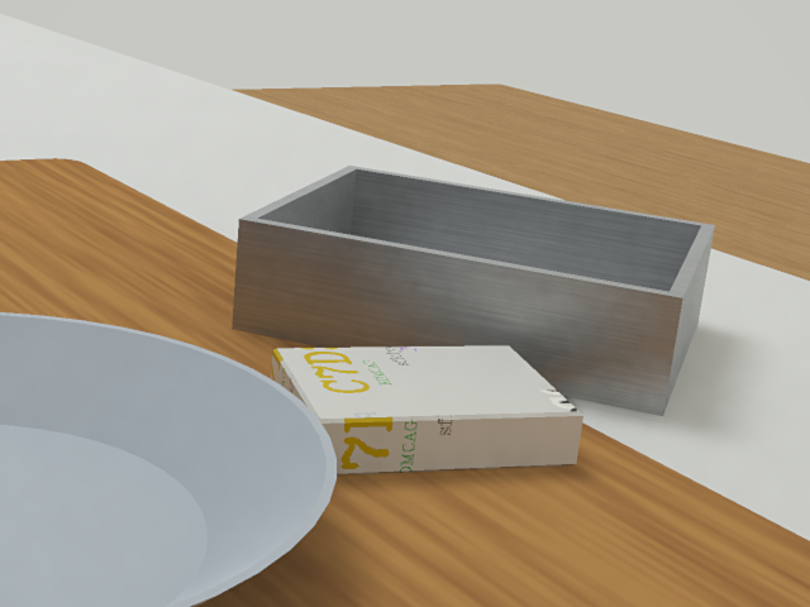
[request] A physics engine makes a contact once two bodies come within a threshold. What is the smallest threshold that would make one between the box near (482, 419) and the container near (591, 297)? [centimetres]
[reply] 0.7
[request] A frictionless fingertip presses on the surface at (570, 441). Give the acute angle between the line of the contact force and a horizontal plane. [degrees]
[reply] 0
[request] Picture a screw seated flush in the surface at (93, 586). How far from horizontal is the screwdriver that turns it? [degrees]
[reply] 90
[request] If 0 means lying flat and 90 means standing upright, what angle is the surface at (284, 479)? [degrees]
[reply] 41
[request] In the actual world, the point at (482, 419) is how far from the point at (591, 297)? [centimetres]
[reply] 6.4
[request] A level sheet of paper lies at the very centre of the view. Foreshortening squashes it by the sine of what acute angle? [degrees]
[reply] 17
